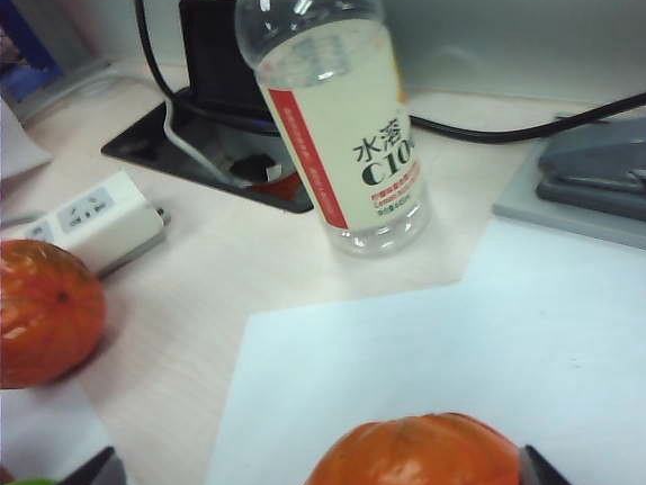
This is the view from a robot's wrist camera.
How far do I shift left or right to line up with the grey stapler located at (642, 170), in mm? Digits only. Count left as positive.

-131

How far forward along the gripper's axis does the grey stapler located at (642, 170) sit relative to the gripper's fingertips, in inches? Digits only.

6.3

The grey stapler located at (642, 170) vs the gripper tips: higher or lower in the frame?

higher

